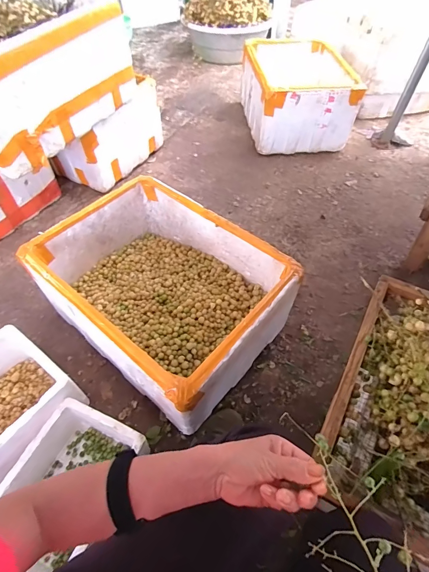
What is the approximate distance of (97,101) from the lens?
3.469 feet

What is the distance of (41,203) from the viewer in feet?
4.081

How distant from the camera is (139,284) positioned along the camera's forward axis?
3.052ft

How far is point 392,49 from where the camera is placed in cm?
145.0

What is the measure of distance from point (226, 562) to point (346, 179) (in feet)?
4.762

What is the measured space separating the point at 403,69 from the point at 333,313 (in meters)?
1.274

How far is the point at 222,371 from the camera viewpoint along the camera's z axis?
695mm

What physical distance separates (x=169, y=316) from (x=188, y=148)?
1.003m

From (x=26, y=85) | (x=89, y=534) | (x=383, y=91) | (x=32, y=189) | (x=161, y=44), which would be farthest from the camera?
(x=161, y=44)

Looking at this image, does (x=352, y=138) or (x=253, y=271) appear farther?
(x=352, y=138)

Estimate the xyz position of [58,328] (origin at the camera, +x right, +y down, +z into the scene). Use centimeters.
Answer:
(-46.4, 12.8, 98.0)

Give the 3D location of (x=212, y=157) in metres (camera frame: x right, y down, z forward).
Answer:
(-0.010, -0.599, 1.525)

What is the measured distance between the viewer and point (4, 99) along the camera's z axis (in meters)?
0.815

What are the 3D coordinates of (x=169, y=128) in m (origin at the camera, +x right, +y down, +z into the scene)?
(-0.223, -0.782, 1.630)

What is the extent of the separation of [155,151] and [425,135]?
136.5cm

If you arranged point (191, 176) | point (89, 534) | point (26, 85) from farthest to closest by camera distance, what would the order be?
1. point (191, 176)
2. point (26, 85)
3. point (89, 534)

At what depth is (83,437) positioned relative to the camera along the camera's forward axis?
796 mm

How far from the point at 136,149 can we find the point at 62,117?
41.6 cm

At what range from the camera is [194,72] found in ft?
6.378

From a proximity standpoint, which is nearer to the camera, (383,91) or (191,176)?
(191,176)

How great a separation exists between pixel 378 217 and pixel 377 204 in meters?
0.073

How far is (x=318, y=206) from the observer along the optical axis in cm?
135.7
